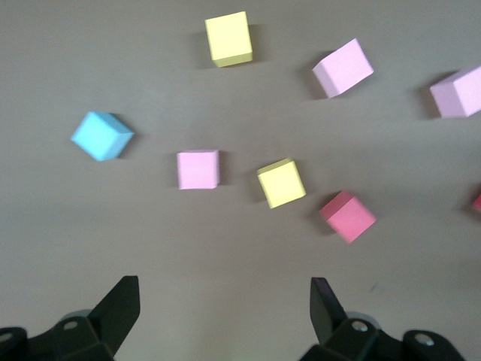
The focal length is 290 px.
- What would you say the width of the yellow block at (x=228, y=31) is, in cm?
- Looks like 6.3 cm.
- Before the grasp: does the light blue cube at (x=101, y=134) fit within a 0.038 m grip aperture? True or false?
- false
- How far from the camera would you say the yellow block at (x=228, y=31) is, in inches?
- It's about 17.5 in away.
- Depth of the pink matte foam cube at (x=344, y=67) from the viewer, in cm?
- Somewhere near 44.9 cm.
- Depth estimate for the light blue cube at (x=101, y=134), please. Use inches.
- That's 19.1 in.
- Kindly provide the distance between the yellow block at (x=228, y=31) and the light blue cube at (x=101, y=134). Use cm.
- Roughly 26.6 cm in a straight line.
